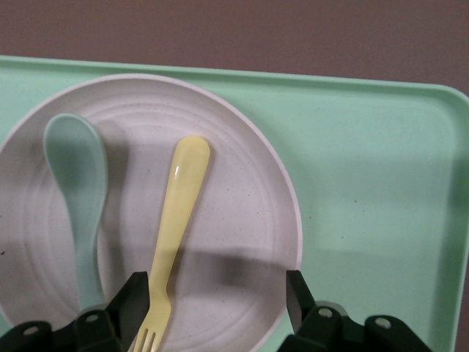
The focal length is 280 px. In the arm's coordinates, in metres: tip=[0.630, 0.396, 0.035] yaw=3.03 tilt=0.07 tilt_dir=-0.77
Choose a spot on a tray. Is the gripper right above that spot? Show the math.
Tray: pixel (374, 152)
Spot straight below the gripper: (222, 261)
Gap right in the image ≈ 0.103 m
Gap up in the image ≈ 0.073 m
Image right, in the arm's axes = (cos(yaw), sin(yaw)) = (cos(3.03), sin(3.03)) = (-0.994, 0.111)
Image up, in the arm's axes = (-sin(yaw), cos(yaw)) = (-0.111, -0.994)
Move = gap right · image right + gap up · image up = 0.103 · (-0.994, 0.111) + 0.073 · (-0.111, -0.994) = (-0.110, -0.061) m
Goal = tip + move = (0.630, 0.396) + (-0.110, -0.061) = (0.520, 0.335) m
Length of the move = √((-0.110)² + (-0.061)²) = 0.126 m
Lined up (within 0.02 m)? 0.126 ≥ 0.02, so no
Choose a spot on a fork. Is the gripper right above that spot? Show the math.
Fork: pixel (191, 157)
Spot straight below the gripper: (222, 261)
Gap right in the image ≈ -0.017 m
Gap up in the image ≈ 0.071 m
Image right, in the arm's axes = (cos(yaw), sin(yaw)) = (cos(3.03), sin(3.03)) = (-0.994, 0.111)
Image up, in the arm's axes = (-sin(yaw), cos(yaw)) = (-0.111, -0.994)
Move = gap right · image right + gap up · image up = -0.017 · (-0.994, 0.111) + 0.071 · (-0.111, -0.994) = (0.009, -0.072) m
Goal = tip + move = (0.630, 0.396) + (0.009, -0.072) = (0.639, 0.324) m
Length of the move = √(0.009² + (-0.072)²) = 0.073 m
Lined up (within 0.02 m)? 0.073 ≥ 0.02, so no
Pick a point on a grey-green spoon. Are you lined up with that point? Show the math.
Grey-green spoon: pixel (74, 148)
Spot straight below the gripper: (222, 261)
Gap right in the image ≈ -0.087 m
Gap up in the image ≈ 0.078 m
Image right, in the arm's axes = (cos(yaw), sin(yaw)) = (cos(3.03), sin(3.03)) = (-0.994, 0.111)
Image up, in the arm's axes = (-sin(yaw), cos(yaw)) = (-0.111, -0.994)
Move = gap right · image right + gap up · image up = -0.087 · (-0.994, 0.111) + 0.078 · (-0.111, -0.994) = (0.078, -0.087) m
Goal = tip + move = (0.630, 0.396) + (0.078, -0.087) = (0.708, 0.309) m
Length of the move = √(0.078² + (-0.087)²) = 0.117 m
Lined up (within 0.02 m)? 0.117 ≥ 0.02, so no
